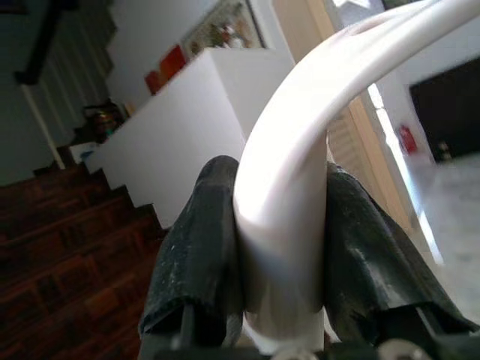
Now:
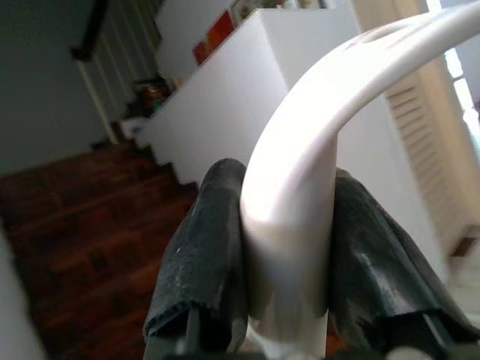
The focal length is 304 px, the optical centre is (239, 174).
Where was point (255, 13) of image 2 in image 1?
[205, 51]
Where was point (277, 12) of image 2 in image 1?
[226, 51]
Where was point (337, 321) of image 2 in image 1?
on the gripper
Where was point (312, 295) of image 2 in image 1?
on the gripper
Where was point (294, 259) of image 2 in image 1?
moved
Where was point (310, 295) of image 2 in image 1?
on the gripper
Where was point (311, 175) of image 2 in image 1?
moved
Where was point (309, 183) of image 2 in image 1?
moved
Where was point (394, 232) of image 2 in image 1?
on the gripper
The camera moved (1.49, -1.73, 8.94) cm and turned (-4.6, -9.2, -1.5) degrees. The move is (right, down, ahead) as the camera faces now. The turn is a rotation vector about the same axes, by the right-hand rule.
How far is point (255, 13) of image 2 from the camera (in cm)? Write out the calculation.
In image 1: (205, 51)
Lens distortion: small
With the camera's turn undone = (205, 51) rotated by (4.6, 9.2, 1.5) degrees = (257, 22)
Shift in y = 22 - 13 = 9 px, too small to triangulate
Estimated depth ~ 89.0 cm
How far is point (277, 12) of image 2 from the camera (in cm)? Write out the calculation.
In image 1: (226, 51)
Lens distortion: small
With the camera's turn undone = (226, 51) rotated by (4.6, 9.2, 1.5) degrees = (279, 21)
Shift in y = 21 - 12 = 9 px, too small to triangulate
Estimated depth ~ 91.9 cm
